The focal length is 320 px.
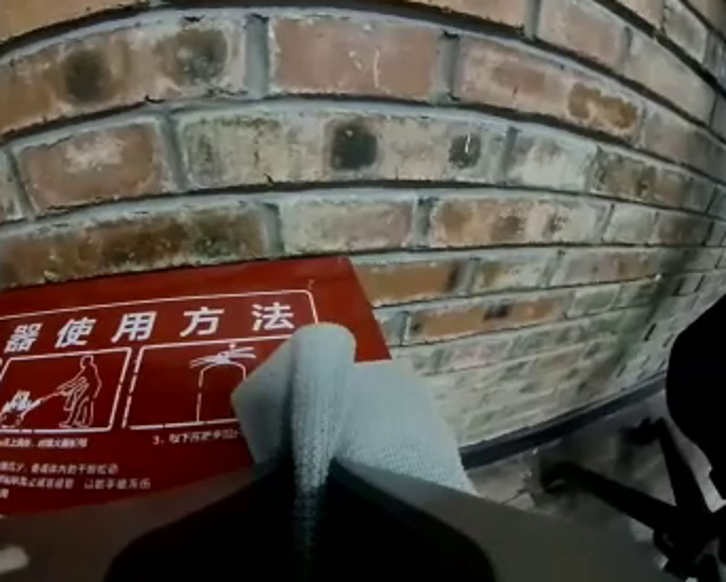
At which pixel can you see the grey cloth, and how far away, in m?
[337, 394], 0.099 m

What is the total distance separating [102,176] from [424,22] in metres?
0.234

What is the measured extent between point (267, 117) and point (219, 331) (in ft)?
0.446

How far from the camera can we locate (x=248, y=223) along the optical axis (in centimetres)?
22.0

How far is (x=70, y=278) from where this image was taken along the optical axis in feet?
0.623

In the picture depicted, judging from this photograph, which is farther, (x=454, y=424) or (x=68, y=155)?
(x=454, y=424)

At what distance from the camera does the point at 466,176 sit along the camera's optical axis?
0.250 metres

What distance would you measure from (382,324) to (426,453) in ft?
0.680

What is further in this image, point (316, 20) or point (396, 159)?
point (396, 159)

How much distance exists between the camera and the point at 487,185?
0.260m

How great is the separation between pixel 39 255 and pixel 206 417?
0.204 m

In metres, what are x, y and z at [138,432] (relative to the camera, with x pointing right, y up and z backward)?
(-0.092, -0.059, -0.106)

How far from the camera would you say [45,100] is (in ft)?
0.409

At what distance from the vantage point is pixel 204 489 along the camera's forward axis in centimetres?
6.7

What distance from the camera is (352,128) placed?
8.03 inches

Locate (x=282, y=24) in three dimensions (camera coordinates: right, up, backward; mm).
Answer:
(-42, 158, -155)

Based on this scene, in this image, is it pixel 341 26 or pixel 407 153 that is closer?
pixel 341 26

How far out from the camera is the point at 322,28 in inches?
6.40
